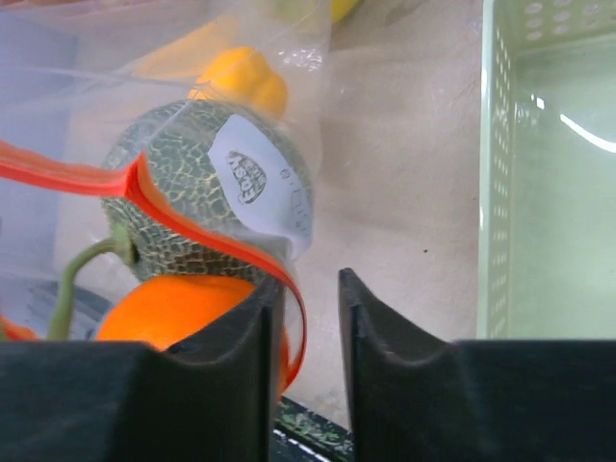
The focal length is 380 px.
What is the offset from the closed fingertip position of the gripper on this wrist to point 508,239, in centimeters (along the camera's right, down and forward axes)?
(14.2, -1.4, 12.4)

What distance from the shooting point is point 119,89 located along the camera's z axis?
21.06 inches

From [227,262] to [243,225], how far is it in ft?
0.052

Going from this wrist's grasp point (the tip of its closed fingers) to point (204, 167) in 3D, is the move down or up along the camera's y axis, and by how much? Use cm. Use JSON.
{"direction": "up", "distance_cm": 4.3}

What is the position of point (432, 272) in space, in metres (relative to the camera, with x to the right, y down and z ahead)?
(0.096, 0.030, 0.306)

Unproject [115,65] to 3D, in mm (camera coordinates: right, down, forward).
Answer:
(-290, -247, 543)

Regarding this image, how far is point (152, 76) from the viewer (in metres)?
0.495

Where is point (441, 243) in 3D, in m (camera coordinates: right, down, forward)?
(0.102, 0.006, 0.303)

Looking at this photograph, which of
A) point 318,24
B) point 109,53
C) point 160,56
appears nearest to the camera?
point 318,24

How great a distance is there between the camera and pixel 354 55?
0.344 m

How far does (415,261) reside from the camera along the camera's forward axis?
1.031ft

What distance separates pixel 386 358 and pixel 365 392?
0.020 metres

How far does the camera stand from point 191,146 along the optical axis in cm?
15.3

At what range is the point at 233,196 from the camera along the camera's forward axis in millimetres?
151

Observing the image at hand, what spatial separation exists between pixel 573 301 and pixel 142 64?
21.90 inches

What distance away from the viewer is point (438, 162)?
0.305m

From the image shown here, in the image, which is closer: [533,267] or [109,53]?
[533,267]

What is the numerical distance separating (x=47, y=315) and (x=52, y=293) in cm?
3.7

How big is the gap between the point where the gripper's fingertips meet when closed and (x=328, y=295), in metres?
0.211

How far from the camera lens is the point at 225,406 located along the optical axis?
2.23 inches

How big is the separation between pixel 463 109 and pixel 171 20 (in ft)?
1.264

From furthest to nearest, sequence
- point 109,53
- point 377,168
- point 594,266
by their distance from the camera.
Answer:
1. point 109,53
2. point 377,168
3. point 594,266

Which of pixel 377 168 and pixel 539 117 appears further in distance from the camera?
pixel 377 168

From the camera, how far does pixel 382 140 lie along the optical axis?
33.0 centimetres

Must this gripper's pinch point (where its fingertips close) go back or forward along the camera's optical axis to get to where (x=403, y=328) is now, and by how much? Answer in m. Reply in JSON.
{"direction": "back", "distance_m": 0.063}

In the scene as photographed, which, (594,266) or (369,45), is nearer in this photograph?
(594,266)

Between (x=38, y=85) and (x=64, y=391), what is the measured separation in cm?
74.6
